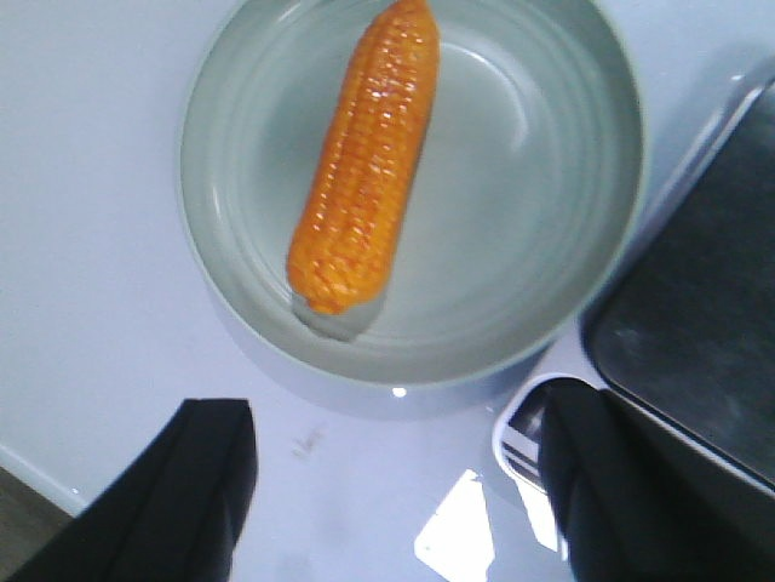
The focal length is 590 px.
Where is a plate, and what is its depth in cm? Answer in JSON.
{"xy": [521, 243], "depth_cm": 26.4}
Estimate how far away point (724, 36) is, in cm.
25.9
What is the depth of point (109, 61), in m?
0.291
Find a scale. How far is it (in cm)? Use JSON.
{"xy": [702, 304], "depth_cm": 22.8}
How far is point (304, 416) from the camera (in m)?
0.284
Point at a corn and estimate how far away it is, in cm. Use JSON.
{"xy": [365, 159], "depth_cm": 23.2}
